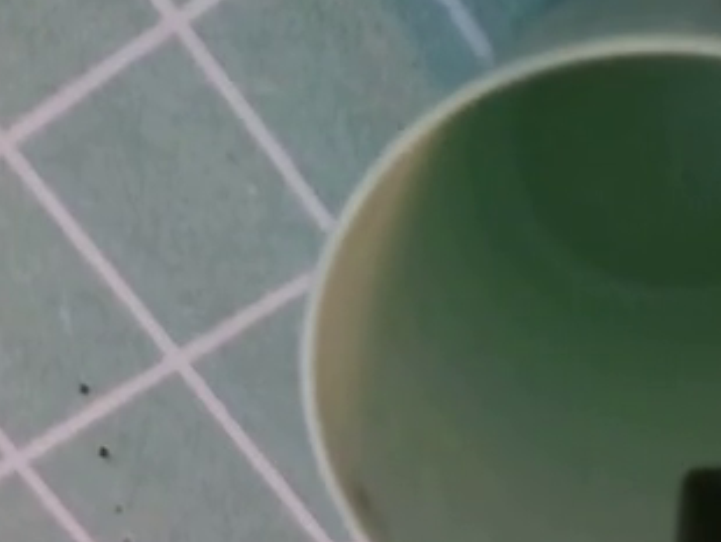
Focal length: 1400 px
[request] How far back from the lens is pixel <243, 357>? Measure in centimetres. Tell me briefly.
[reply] 23.3 cm.
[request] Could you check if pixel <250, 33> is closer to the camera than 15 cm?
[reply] No.
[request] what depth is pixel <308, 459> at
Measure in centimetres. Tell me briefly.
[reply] About 24.5 cm.
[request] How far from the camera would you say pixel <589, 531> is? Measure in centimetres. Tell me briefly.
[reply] Somewhere near 18.3 cm.
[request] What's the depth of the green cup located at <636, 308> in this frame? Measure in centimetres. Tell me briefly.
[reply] Depth: 21.9 cm.
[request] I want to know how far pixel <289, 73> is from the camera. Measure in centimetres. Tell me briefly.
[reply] 21.1 cm or so.
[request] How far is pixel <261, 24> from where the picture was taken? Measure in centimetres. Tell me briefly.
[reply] The depth is 20.9 cm.
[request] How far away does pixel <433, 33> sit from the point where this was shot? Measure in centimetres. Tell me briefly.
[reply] 20.6 cm.
